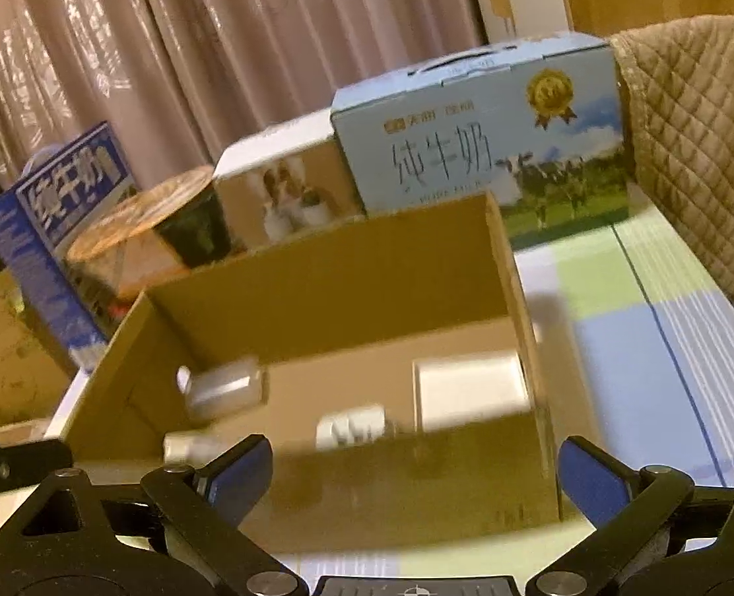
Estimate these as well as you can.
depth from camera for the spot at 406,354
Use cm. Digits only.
43.8

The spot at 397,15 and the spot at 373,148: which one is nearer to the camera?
spot at 373,148

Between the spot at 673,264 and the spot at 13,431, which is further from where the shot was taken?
spot at 13,431

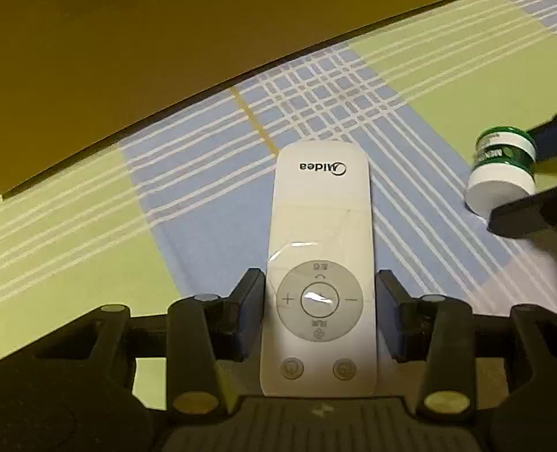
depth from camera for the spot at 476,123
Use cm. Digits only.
20.2

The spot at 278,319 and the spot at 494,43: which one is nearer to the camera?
spot at 278,319

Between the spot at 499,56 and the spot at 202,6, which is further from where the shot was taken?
spot at 499,56

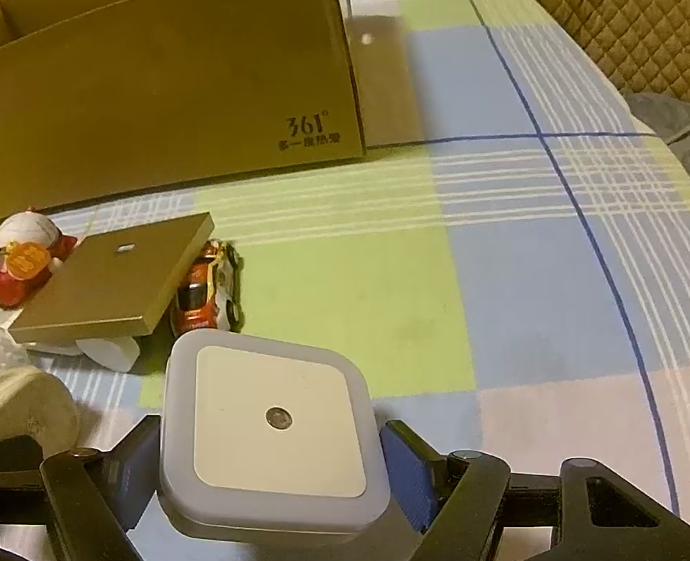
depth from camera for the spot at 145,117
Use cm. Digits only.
27.8

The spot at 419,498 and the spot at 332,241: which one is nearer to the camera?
spot at 419,498

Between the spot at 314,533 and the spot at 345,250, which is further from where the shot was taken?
spot at 345,250

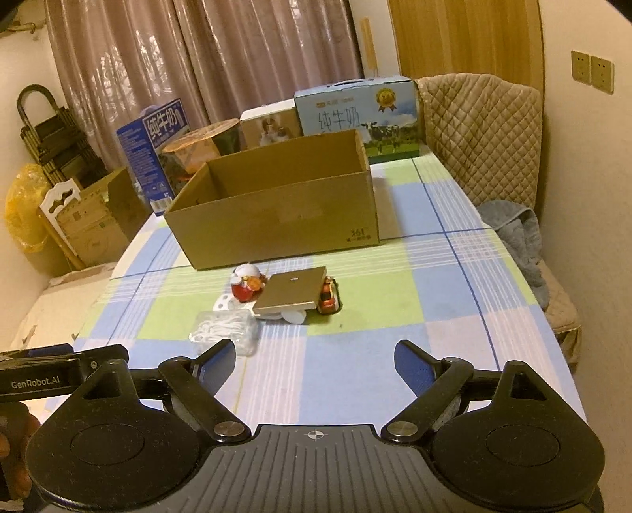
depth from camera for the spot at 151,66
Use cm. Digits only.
117.9

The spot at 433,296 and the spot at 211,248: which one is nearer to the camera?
spot at 433,296

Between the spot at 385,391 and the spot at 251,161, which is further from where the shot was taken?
spot at 251,161

